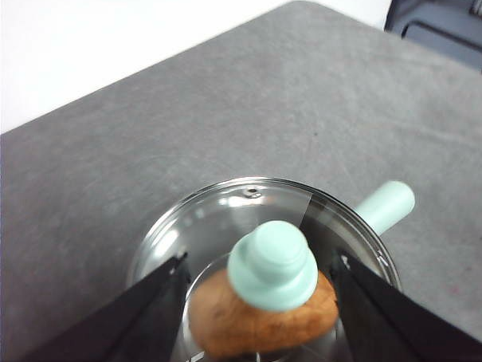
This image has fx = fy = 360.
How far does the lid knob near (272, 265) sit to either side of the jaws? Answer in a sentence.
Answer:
It comes to 0.2 inches to the right.
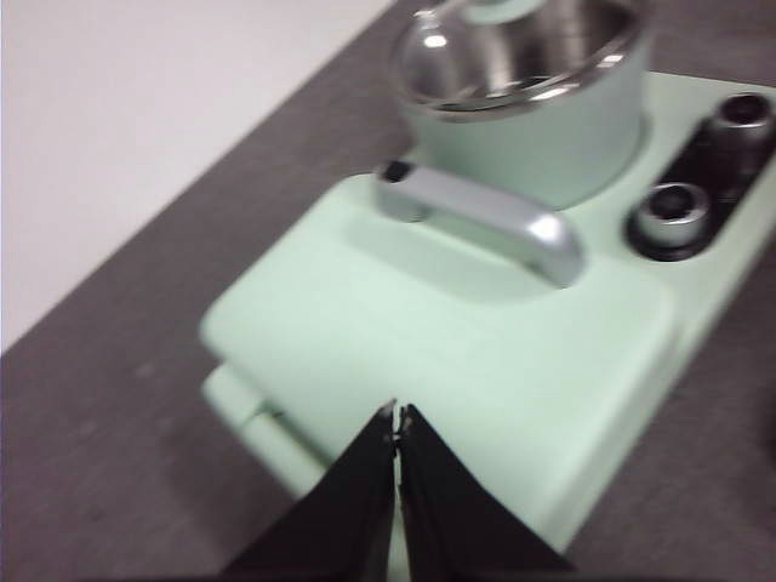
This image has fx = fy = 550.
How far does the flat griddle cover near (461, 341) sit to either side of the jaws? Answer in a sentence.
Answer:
It comes to 1.3 inches to the right.
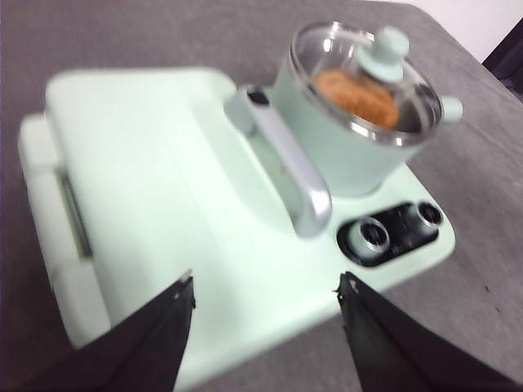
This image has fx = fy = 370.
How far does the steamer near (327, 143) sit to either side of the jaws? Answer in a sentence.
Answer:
It comes to 2.0 inches to the right.
